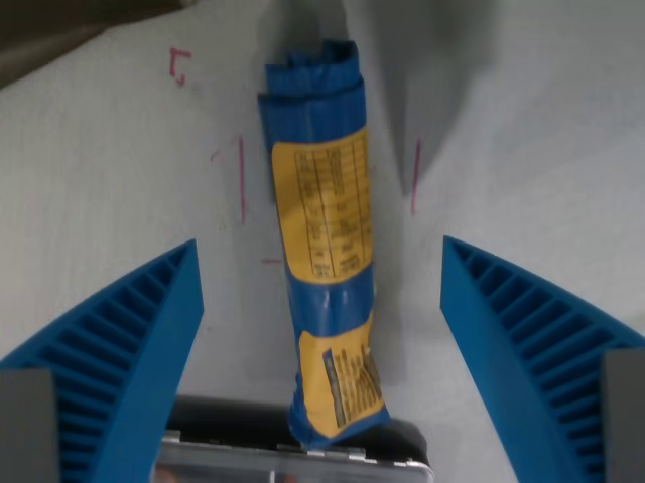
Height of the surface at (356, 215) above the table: 1.3 in
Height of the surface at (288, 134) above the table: 1.3 in
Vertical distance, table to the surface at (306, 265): 1.3 in
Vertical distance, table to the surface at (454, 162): 0.0 in
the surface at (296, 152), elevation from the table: 1.3 in
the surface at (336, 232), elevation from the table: 1.4 in
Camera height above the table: 8.6 in
